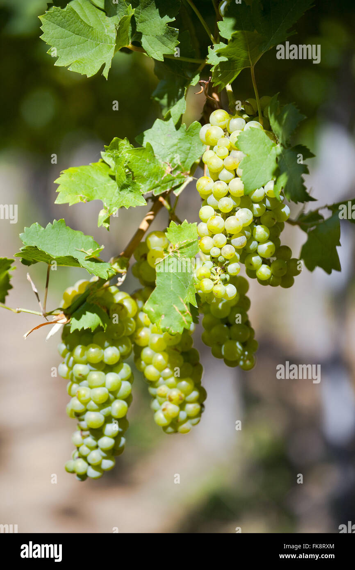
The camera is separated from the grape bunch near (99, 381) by 533 millimeters.
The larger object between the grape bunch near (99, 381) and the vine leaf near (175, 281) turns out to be the grape bunch.
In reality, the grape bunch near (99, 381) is 67 millimeters wide.
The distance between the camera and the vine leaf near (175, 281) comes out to 480 millimeters.
